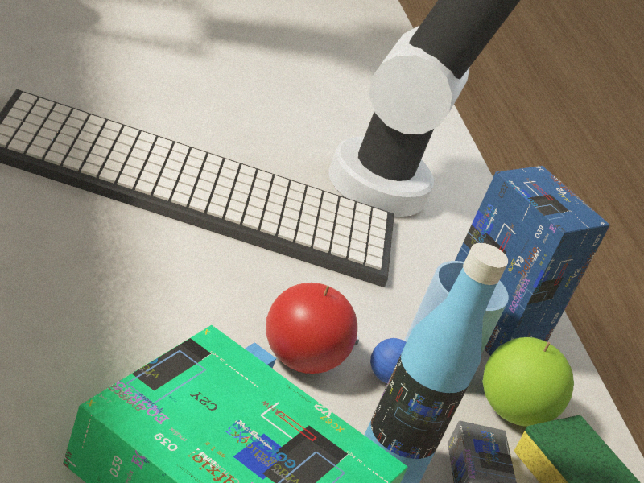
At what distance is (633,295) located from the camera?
2.945m

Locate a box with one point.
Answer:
(534, 248)

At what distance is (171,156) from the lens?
1.346 m

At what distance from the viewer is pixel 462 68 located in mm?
1341

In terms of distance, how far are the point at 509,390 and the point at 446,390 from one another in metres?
0.164

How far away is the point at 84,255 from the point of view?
3.901 ft

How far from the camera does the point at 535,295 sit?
1213mm

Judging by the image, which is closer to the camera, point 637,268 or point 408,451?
point 408,451

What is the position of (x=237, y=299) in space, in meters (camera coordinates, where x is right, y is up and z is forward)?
(-0.081, -0.055, 1.209)

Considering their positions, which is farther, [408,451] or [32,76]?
[32,76]

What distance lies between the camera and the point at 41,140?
1.293 meters

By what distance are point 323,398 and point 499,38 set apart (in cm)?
300.4

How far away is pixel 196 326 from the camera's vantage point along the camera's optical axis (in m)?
1.156

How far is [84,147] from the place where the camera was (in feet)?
4.287

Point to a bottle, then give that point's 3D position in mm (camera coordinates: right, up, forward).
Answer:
(436,366), at (90, -98, 987)

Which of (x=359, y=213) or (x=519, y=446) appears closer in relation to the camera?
(x=519, y=446)

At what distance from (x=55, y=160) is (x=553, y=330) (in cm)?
53.2

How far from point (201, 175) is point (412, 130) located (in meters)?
0.232

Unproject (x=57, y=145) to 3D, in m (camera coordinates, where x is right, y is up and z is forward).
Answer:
(-0.271, 0.099, 1.295)
